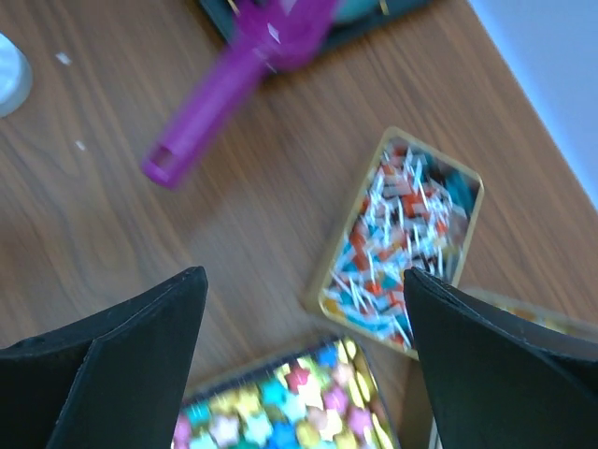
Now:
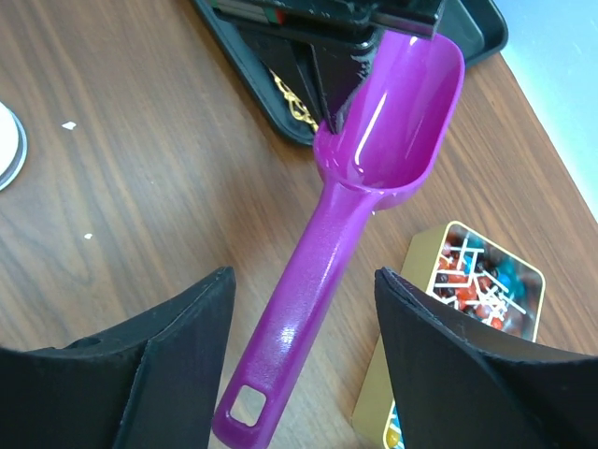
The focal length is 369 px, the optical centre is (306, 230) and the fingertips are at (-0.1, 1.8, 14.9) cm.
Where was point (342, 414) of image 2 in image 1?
[297, 300]
